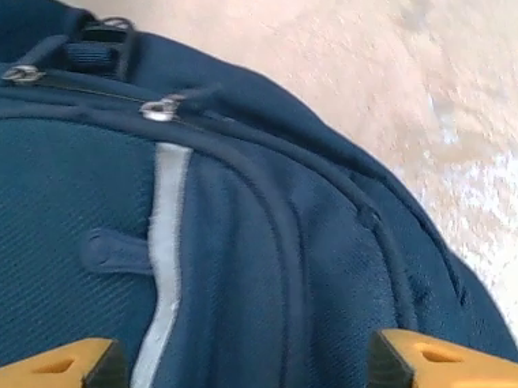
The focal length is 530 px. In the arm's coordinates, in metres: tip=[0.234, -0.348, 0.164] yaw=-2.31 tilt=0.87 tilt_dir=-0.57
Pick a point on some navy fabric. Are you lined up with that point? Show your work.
Navy fabric: pixel (256, 249)
Where the gripper would land if it went straight down: (307, 375)
Offset right in the picture ≈ -0.008 m
Offset up in the picture ≈ 0.035 m
Picture right, in the arm's axes = (cos(yaw), sin(yaw)) = (cos(-2.31), sin(-2.31)) = (-0.674, -0.739)
Picture up, in the arm's axes = (-sin(yaw), cos(yaw)) = (0.739, -0.674)
Move = offset right × picture right + offset up × picture up = -0.008 × (-0.674, -0.739) + 0.035 × (0.739, -0.674) = (0.031, -0.018) m
Goal = tip + move = (0.234, -0.348) + (0.031, -0.018) = (0.265, -0.366) m
Length of the move = √(0.031² + (-0.018)²) = 0.036 m
Lined up (within 0.02 m)? 0.036 ≥ 0.02, so no
